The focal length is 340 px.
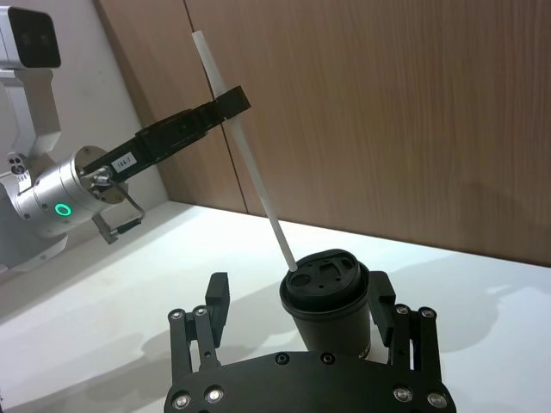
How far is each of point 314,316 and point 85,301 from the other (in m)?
0.502

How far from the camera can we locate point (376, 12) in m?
0.402

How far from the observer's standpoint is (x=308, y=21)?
0.466 m

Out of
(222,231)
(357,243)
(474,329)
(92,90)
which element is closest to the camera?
(474,329)

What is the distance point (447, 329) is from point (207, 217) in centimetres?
57.5

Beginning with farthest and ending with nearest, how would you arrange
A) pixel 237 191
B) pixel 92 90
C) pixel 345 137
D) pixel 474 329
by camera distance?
pixel 92 90
pixel 237 191
pixel 345 137
pixel 474 329

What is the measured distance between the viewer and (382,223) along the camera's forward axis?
54.1 cm

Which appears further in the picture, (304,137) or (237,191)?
(237,191)

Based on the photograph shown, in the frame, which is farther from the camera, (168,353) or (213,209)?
(213,209)

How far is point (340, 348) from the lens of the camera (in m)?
0.311

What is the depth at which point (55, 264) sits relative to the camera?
786 millimetres

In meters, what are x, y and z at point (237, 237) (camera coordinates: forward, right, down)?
(0.680, -0.080, 0.061)

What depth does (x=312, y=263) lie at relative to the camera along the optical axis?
33.9cm

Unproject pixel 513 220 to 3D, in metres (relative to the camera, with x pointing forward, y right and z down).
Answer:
(0.407, 0.287, 0.017)

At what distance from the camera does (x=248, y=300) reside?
19.26 inches

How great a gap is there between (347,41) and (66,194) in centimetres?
37.6

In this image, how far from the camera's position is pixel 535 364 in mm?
301

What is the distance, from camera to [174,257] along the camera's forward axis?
2.189ft

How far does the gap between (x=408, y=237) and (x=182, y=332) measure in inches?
17.73

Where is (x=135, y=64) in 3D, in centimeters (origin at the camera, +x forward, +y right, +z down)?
(81.7, -34.4, -34.5)

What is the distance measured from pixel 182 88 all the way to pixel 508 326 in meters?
0.705

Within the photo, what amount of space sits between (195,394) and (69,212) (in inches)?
9.81

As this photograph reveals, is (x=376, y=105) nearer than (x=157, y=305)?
Yes
